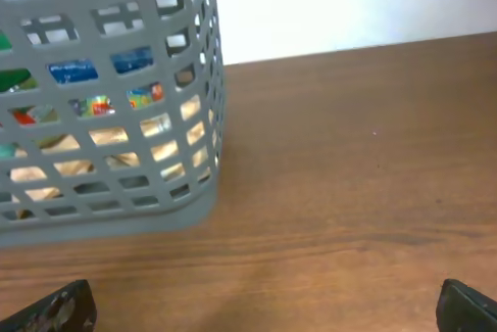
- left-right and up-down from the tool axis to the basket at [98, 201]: left: 14.3cm / down: 6.3cm
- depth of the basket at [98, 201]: 27.5cm
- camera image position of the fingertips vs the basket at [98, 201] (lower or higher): lower
